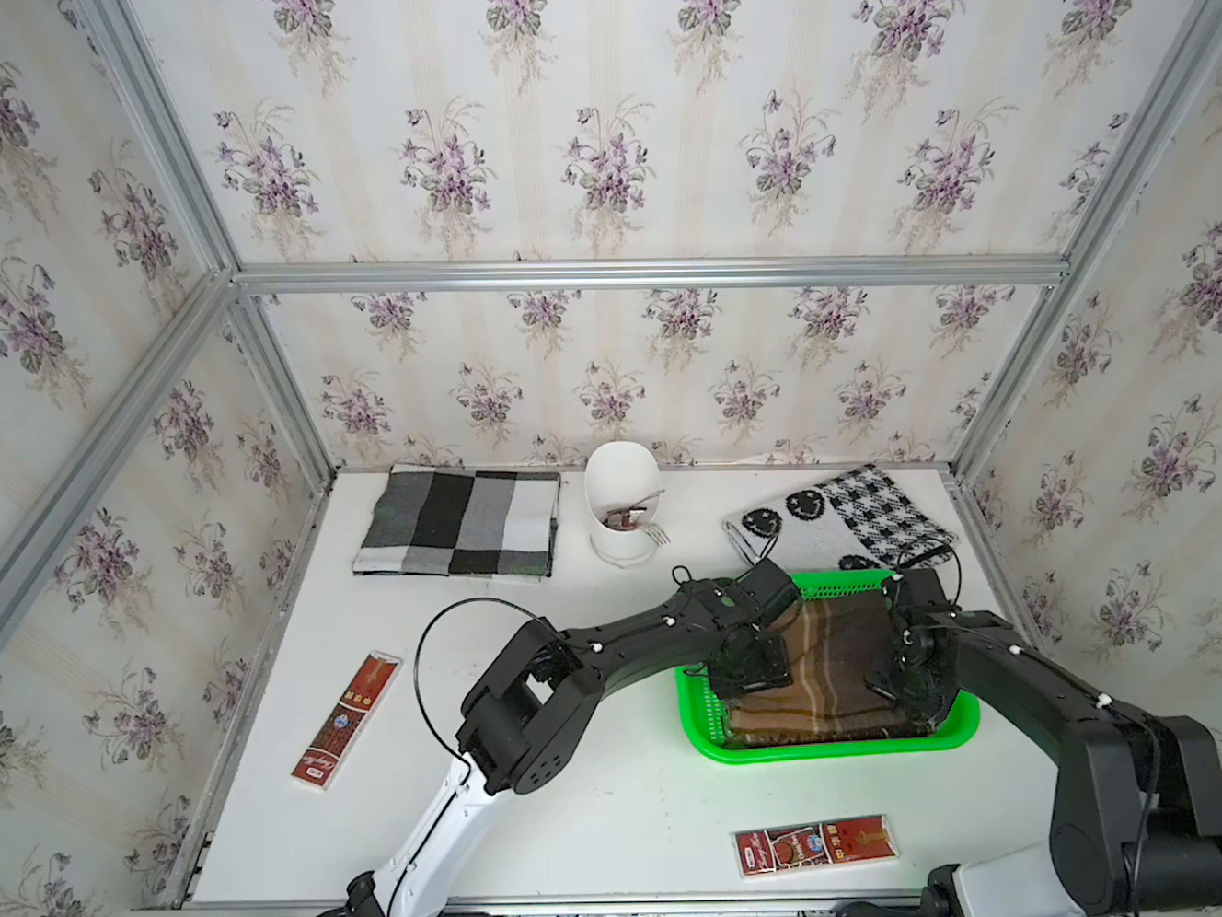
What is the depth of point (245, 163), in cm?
86.1
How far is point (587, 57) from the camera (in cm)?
79.7
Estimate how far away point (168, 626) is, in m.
0.86
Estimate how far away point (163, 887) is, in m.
0.82
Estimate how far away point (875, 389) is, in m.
1.17
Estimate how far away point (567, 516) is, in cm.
116.5
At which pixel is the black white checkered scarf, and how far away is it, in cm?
(427, 521), 112.2 cm
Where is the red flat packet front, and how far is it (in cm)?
(858, 839), 80.9 cm
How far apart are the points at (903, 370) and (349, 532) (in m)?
0.97
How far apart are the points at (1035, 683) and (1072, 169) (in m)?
0.74
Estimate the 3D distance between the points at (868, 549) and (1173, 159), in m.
0.61
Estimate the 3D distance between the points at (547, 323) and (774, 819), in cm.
78.7
